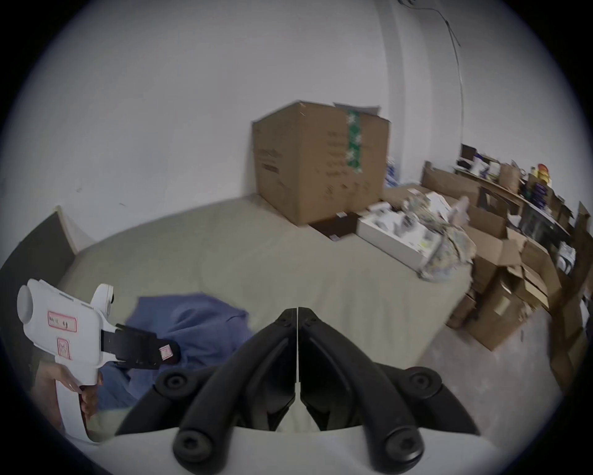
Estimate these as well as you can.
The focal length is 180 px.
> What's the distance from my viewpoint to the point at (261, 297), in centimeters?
40.2
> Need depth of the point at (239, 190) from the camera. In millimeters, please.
1118
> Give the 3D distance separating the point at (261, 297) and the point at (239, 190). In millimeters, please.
903
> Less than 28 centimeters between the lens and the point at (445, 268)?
No.
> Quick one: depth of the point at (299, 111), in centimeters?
50.3
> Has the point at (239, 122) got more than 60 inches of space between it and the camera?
No.
